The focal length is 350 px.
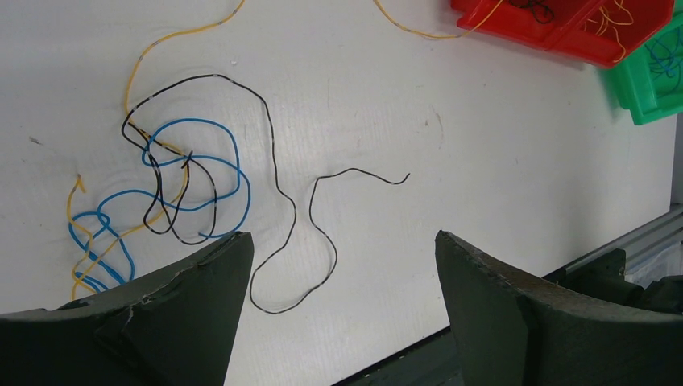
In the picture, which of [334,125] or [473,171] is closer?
[334,125]

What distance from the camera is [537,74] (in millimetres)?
401

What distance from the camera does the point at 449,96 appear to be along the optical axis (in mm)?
351

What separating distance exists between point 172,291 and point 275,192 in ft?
0.69

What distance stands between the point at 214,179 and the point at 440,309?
28.5cm

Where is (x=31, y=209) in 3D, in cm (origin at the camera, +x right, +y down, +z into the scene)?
(-19.9, 0.7, 22.4)

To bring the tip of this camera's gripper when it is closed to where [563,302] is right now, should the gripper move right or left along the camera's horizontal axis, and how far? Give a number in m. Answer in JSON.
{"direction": "right", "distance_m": 0.049}

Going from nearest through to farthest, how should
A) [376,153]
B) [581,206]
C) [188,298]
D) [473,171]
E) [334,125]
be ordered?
[188,298] < [334,125] < [376,153] < [473,171] < [581,206]

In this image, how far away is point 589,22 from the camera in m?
0.39

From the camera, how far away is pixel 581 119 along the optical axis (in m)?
0.45

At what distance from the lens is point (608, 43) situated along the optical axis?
0.38 metres

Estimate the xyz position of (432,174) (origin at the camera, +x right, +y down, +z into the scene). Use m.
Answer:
(0.095, -0.024, 0.359)

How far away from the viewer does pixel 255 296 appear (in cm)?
29.9

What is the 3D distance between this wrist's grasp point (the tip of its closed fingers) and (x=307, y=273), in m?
0.18

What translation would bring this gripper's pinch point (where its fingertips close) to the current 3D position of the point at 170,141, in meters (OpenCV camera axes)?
(-0.122, -0.060, 0.102)

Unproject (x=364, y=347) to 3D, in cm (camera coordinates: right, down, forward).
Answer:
(2.4, 15.5, 35.8)

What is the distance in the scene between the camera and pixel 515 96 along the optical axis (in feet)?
1.28

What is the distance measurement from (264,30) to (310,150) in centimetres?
10.0

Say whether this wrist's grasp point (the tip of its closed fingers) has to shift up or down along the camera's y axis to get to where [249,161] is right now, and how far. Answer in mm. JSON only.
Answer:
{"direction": "up", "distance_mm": 48}

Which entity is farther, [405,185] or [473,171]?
[473,171]

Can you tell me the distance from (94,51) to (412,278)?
1.088 ft

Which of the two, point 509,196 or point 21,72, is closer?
point 21,72

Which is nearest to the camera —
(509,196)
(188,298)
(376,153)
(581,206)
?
(188,298)

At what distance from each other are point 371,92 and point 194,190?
173mm

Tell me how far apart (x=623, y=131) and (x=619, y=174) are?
0.207ft

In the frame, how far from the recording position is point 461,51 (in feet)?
1.14

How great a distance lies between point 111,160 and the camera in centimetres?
23.8
